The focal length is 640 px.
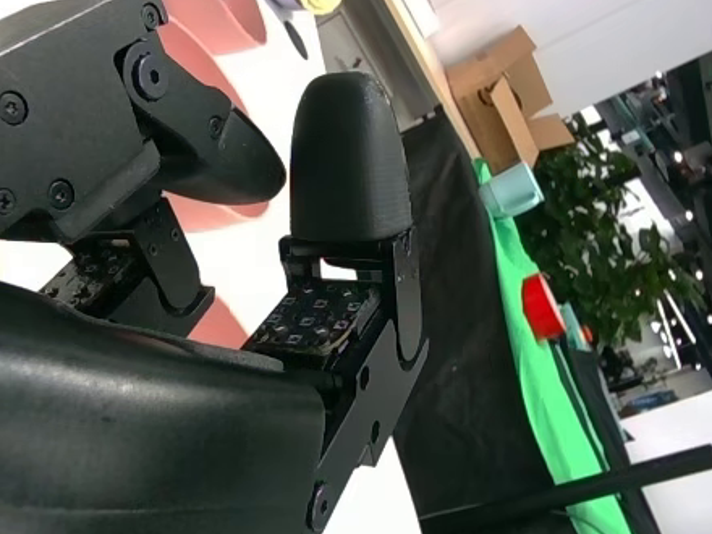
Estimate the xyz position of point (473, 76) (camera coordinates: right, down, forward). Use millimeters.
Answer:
(407, -663, 2211)

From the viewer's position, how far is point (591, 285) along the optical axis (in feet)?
11.923

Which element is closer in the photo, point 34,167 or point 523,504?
point 34,167

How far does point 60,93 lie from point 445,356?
0.921 metres

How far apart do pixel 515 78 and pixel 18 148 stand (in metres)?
2.354

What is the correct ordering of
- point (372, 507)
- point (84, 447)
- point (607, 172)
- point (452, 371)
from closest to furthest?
point (84, 447) → point (372, 507) → point (452, 371) → point (607, 172)

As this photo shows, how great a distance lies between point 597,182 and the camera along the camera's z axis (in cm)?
378.5

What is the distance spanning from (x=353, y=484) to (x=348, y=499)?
0.85 inches

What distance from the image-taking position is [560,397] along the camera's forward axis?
0.931 m

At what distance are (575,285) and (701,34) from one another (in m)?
1.653

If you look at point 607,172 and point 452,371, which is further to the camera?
point 607,172

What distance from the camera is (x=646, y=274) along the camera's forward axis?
11.739 ft

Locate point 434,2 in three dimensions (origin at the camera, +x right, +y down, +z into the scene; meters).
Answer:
(0.273, -0.922, 2.195)

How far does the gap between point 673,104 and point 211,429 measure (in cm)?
466.7

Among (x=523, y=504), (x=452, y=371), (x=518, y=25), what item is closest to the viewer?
(x=523, y=504)

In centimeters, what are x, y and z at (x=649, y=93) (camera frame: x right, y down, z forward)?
(188.4, -111.8, 409.2)

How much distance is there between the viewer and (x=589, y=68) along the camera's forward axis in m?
2.383

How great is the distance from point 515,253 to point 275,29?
58.9 centimetres

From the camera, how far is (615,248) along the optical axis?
3.725 m

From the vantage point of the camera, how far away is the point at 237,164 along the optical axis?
112 millimetres

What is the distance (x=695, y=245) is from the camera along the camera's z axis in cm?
478.7

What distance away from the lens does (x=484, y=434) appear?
0.897m

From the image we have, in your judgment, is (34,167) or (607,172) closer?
(34,167)
